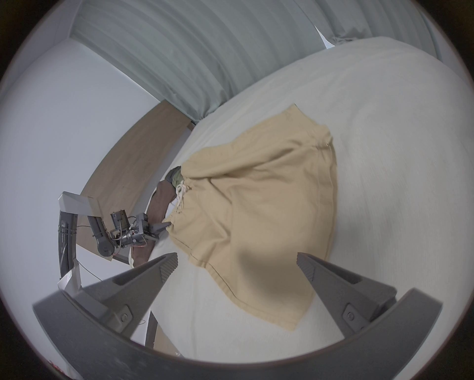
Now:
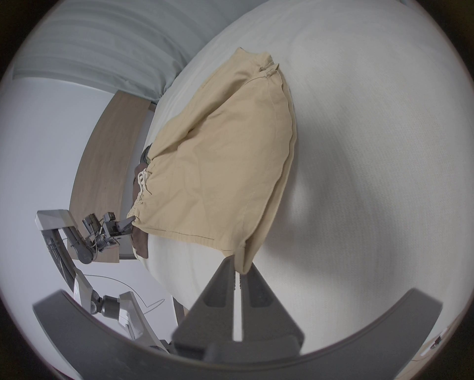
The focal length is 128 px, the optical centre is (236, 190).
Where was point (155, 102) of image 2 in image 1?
[194, 122]
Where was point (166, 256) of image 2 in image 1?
[166, 288]
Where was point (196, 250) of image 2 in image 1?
[204, 303]
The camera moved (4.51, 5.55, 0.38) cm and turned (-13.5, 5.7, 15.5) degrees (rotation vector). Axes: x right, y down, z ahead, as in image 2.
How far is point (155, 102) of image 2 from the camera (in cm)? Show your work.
In image 1: (194, 122)
Lens distortion: too large to triangulate
Depth by eye ≈ 104.7 cm
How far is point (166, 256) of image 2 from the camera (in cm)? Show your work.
In image 1: (166, 288)
Lens distortion: too large to triangulate
Depth by eye ≈ 29.5 cm
